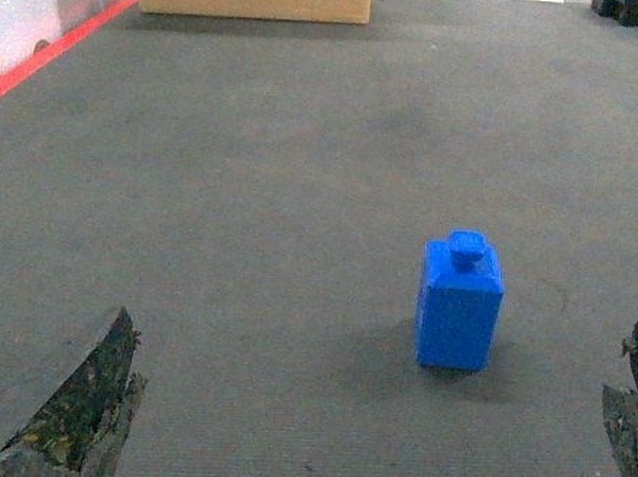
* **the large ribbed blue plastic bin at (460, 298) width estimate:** 5 centimetres.
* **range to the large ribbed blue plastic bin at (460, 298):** 35 centimetres.
